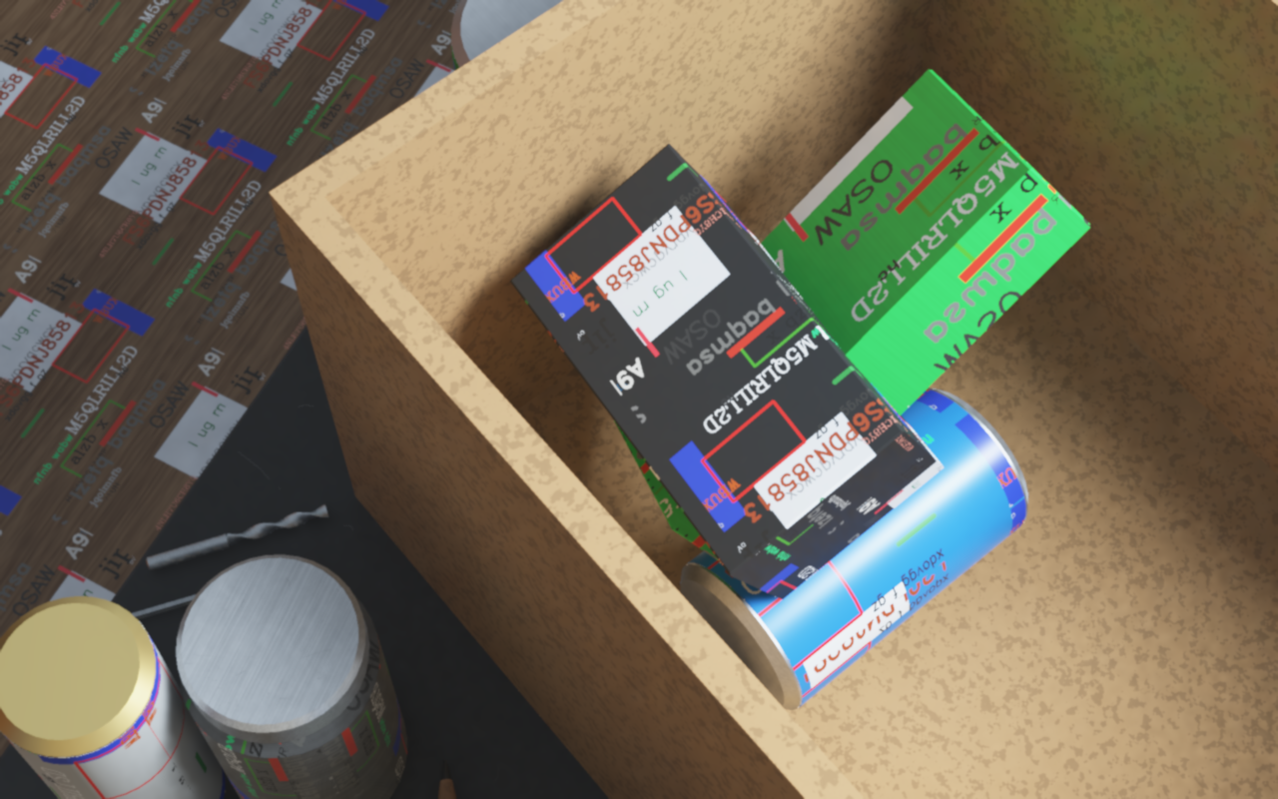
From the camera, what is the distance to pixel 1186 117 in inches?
28.57

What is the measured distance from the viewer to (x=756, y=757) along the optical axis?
549 millimetres

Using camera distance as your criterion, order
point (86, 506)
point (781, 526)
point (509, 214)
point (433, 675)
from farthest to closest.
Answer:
point (86, 506), point (433, 675), point (509, 214), point (781, 526)

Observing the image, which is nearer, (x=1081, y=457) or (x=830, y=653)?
(x=830, y=653)

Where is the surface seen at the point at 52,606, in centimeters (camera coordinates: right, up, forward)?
(-18.6, -6.6, 64.9)

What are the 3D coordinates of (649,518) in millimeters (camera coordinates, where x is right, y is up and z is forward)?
(4, -47, 807)

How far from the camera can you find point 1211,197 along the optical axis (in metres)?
0.74

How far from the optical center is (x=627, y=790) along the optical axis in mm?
721

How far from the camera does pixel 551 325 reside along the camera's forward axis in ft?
2.31

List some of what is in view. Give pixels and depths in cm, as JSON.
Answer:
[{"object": "can", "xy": [875, 562], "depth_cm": 73.2}]

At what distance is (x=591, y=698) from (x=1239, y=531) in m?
0.29

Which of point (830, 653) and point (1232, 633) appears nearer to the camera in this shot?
point (830, 653)

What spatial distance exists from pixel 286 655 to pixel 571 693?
4.00 inches

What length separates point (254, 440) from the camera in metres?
0.82

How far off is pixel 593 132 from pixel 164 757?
9.98 inches

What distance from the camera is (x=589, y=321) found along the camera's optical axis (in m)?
0.70

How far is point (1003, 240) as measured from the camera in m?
0.68

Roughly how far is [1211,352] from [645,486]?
0.23 meters
